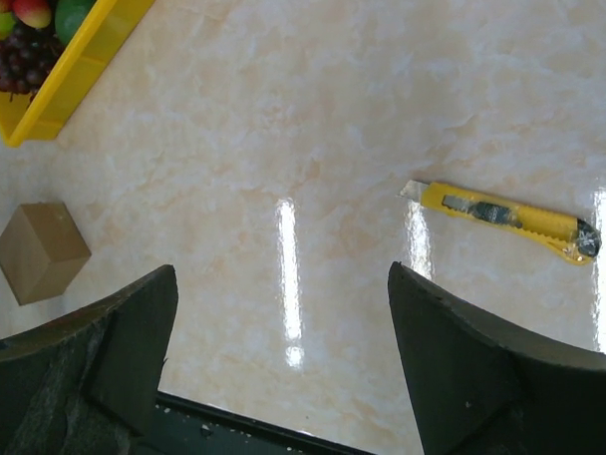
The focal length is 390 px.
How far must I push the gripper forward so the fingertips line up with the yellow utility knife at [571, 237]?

Estimated 88 millimeters.

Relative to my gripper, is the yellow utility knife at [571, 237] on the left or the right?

Right, that's it.

